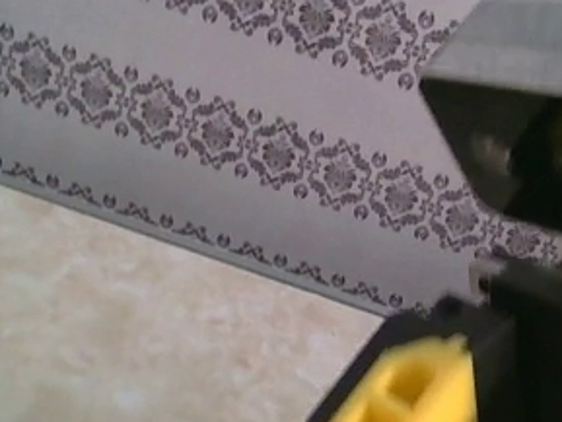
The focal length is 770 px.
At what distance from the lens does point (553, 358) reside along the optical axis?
0.541 feet

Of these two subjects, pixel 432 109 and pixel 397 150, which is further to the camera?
pixel 397 150

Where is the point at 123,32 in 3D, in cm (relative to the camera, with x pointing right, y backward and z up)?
(-13.7, -70.1, 15.8)

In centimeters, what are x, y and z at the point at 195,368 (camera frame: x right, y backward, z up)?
(-5.8, -54.3, -11.0)

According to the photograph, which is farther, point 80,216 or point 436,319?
point 80,216

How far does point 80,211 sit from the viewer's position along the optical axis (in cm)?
69.7

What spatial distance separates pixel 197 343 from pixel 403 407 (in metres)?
0.42

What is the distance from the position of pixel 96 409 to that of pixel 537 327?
38.0cm

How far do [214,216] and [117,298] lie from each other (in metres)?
0.18

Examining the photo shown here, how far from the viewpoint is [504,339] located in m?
0.16

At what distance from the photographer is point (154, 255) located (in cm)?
65.1

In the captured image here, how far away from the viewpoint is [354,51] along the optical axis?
0.65 metres

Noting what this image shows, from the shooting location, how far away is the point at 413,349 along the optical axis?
0.535 ft

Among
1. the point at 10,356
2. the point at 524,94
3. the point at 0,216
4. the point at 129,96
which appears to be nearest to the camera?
the point at 524,94

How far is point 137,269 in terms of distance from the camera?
631 millimetres

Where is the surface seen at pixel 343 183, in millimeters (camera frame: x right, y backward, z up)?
(59, -706, 25)

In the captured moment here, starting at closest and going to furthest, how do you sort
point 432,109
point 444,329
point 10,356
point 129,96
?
point 432,109, point 444,329, point 10,356, point 129,96

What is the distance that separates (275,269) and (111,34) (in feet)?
0.86

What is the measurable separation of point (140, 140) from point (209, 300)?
0.655ft

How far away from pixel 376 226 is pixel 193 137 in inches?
7.44

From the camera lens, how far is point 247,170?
72.5 cm

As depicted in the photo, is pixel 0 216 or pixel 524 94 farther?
pixel 0 216

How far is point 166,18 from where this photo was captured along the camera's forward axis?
684 millimetres
